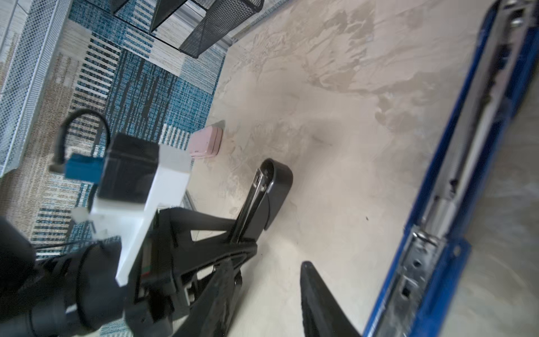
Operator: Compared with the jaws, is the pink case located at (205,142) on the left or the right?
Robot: Left
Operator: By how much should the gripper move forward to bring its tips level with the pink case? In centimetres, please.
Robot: About 37.1cm
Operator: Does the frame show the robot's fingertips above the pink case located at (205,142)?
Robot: No
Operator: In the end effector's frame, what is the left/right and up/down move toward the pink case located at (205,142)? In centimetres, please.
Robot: Left by 14.3cm, down by 6.9cm
